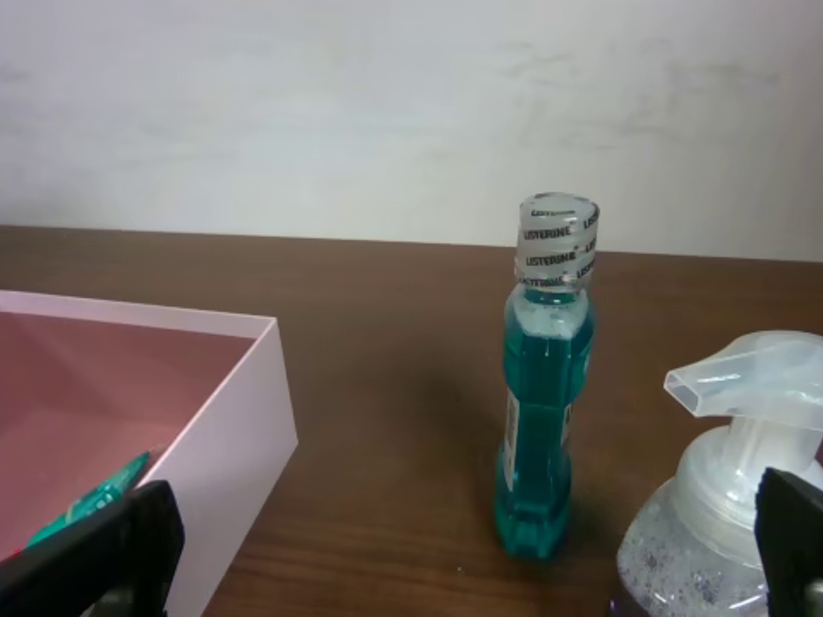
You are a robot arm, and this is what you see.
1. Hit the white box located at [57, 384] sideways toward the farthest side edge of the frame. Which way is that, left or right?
right
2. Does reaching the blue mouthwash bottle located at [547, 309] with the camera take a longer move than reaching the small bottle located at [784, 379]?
yes
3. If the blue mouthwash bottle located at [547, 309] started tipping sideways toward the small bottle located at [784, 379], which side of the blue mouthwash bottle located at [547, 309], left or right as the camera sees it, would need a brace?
right
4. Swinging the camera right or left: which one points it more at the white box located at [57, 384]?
left
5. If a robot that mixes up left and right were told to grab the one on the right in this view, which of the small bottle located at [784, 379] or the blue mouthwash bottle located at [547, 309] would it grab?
the blue mouthwash bottle
